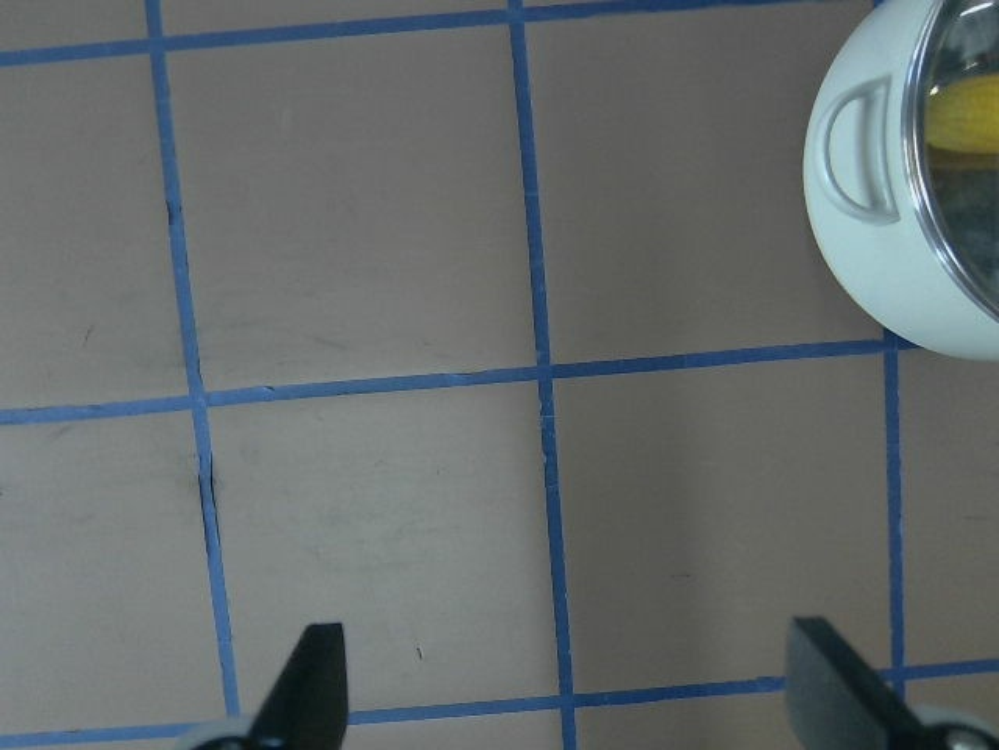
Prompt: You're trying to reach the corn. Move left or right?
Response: right

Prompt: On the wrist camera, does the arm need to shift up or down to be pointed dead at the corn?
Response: up

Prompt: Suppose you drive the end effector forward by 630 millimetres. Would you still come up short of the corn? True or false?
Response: false

